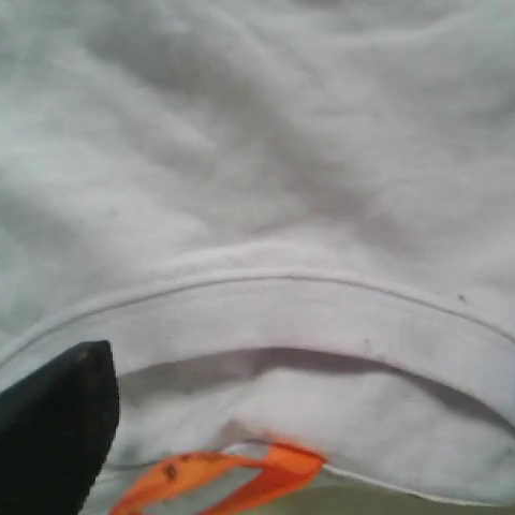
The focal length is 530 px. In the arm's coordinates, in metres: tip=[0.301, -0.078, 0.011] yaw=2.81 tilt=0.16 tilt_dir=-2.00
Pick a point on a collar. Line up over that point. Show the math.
Collar: at (299, 311)
Spot straight below the gripper: (323, 347)
Gap right in the picture: about -0.006 m
Gap up in the picture: about 0.008 m
Picture right, in the arm's axes = (cos(yaw), sin(yaw)) = (cos(2.81), sin(2.81)) = (-0.946, 0.326)
Picture up, in the arm's axes = (-sin(yaw), cos(yaw)) = (-0.326, -0.946)
Move = gap right * picture right + gap up * picture up = -0.006 * (-0.946, 0.326) + 0.008 * (-0.326, -0.946) = (0.003, -0.010) m
Target = tip + move = (0.301, -0.078) + (0.003, -0.010) = (0.304, -0.088) m
Distance to move = sqrt(0.003^2 + (-0.010)^2) = 0.010 m
Lined up before moving (within 0.02 m)? 0.010 < 0.02, so yes
